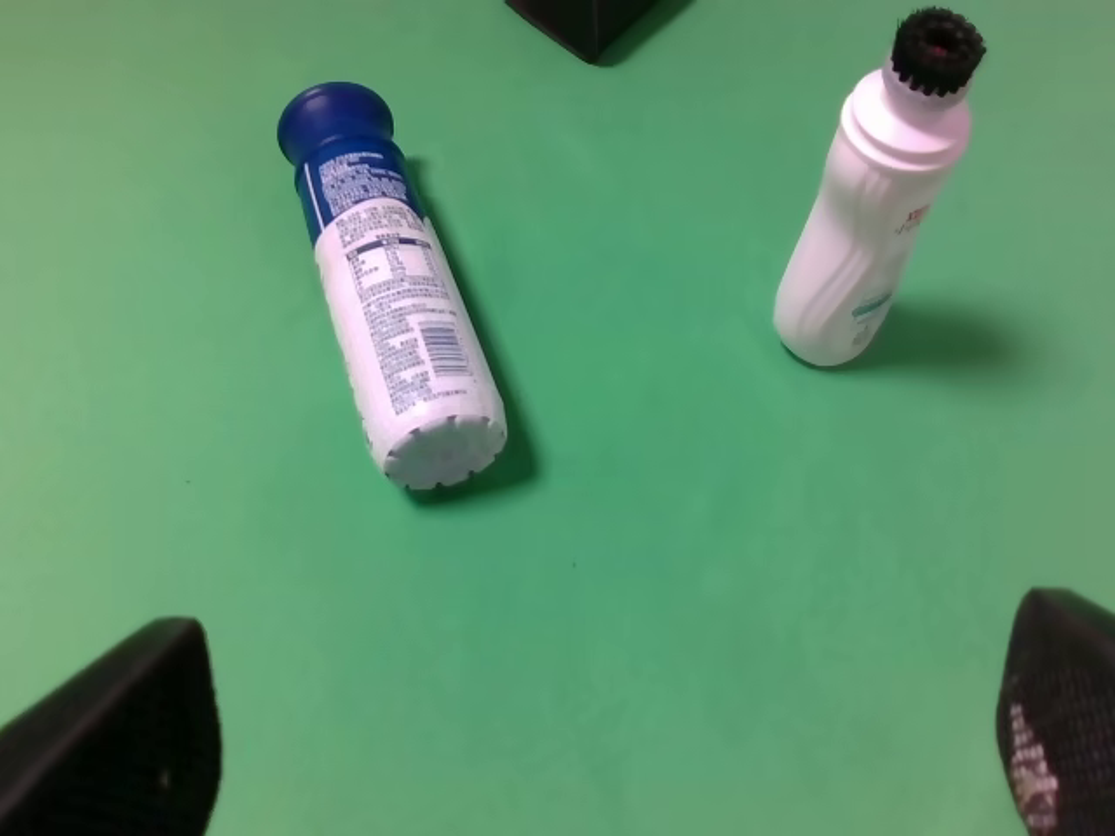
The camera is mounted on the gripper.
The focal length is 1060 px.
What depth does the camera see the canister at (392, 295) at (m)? approx. 0.376 m
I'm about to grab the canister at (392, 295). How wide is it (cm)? approx. 4.7 cm
